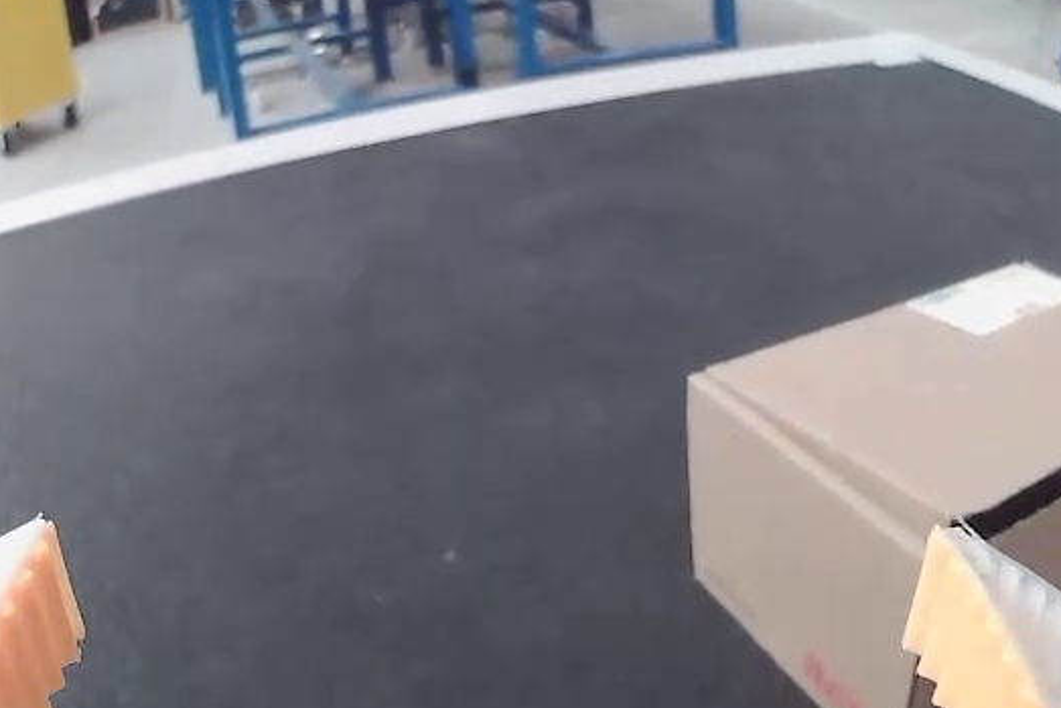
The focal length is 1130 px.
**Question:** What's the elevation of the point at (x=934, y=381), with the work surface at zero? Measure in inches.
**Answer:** 3.7

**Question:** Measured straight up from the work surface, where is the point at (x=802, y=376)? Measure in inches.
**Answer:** 3.6

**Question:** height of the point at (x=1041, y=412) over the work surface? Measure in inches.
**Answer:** 3.7

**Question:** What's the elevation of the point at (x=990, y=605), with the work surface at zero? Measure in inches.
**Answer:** 7.6

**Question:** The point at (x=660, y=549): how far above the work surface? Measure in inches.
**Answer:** 0.0

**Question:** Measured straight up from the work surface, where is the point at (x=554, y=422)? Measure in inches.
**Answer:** 0.0

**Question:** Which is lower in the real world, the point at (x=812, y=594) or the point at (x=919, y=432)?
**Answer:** point at (x=812, y=594)

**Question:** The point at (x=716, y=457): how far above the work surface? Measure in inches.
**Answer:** 2.5

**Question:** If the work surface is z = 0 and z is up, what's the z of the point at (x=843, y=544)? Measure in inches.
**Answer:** 3.0

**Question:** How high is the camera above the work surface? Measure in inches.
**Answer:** 10.7

